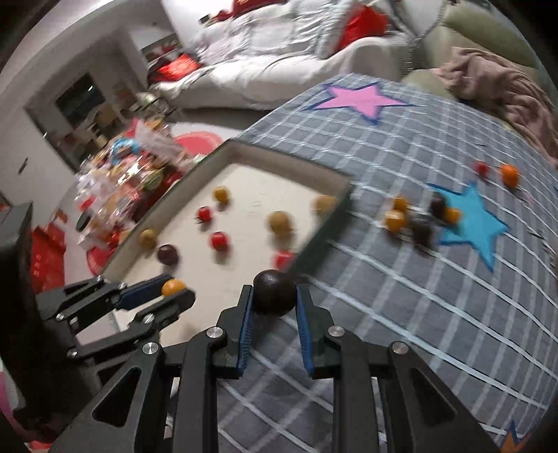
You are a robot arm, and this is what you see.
- In terms of depth, which comes first from the camera: the point at (185, 121) or the point at (265, 156)?
- Depth-wise, of the point at (185, 121) and the point at (265, 156), the nearer is the point at (265, 156).
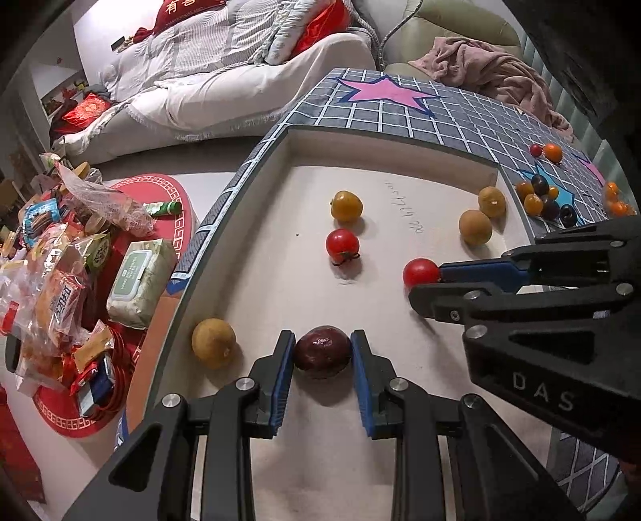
- In terms of depth, which comes first from the camera: the point at (369, 105) or the point at (328, 399)?
- Depth-wise, of the point at (369, 105) and the point at (328, 399), the nearer is the point at (328, 399).
